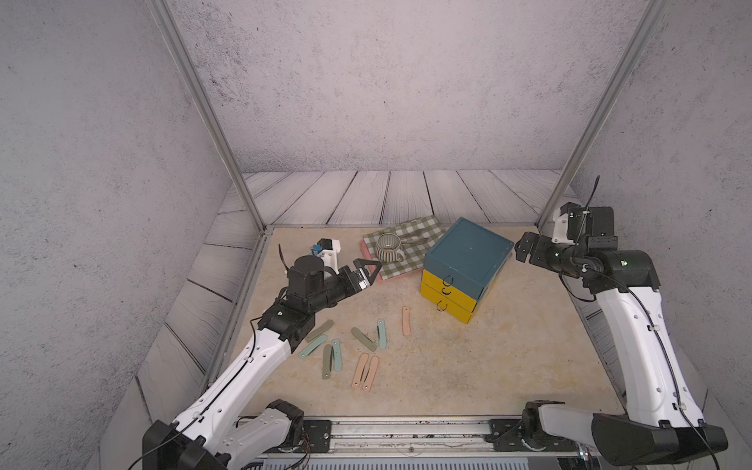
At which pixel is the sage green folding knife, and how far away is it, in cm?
(328, 349), 89.2 cm
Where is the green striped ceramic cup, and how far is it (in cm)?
(387, 249), 106.1 cm
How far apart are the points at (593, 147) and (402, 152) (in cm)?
62.2
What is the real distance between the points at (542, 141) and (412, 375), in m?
0.867
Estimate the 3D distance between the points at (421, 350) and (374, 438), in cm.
26.5
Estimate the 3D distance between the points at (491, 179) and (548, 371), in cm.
66.8
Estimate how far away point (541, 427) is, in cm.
63.6
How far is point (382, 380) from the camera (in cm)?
84.0
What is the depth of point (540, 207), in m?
1.203
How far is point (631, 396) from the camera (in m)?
0.411
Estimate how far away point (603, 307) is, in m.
0.452
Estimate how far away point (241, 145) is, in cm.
99.5
